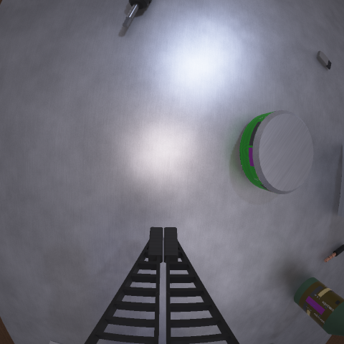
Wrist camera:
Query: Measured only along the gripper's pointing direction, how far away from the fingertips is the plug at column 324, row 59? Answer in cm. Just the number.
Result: 15.7
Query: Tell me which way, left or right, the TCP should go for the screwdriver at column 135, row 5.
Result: left
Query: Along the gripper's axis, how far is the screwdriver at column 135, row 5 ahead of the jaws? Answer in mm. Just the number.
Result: 119
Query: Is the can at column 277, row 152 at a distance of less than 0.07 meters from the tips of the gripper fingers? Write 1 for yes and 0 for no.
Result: 0
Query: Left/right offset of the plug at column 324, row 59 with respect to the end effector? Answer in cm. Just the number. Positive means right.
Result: 23.5
